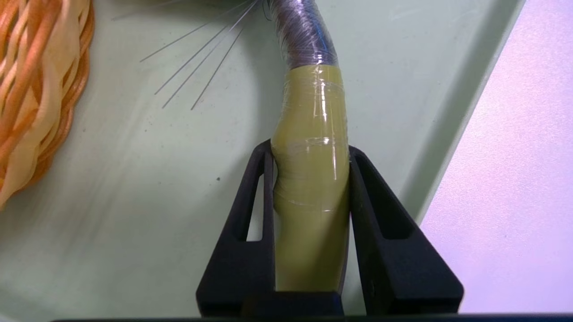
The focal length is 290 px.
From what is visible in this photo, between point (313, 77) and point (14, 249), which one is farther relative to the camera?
point (14, 249)

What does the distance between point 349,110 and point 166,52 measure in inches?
3.44

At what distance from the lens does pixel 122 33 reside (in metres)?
0.131

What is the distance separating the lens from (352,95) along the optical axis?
132mm

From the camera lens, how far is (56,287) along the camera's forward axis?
0.417ft

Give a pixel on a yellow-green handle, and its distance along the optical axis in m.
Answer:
(313, 102), 0.103 m

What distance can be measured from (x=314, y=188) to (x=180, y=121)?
0.070m

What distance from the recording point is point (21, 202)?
12.7cm

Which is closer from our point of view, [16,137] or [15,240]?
[16,137]

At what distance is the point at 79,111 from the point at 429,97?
0.525 feet

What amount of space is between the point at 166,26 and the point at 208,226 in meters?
0.093

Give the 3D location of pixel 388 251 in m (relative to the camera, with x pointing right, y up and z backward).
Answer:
(0.026, -0.023, -0.073)

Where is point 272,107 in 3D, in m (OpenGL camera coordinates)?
(-0.006, 0.025, -0.130)

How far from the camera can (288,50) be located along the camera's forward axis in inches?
4.28

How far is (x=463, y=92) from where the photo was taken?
132 mm

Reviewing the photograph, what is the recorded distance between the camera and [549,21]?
5.30 inches

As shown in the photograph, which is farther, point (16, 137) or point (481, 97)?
point (481, 97)

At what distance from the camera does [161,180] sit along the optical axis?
129mm
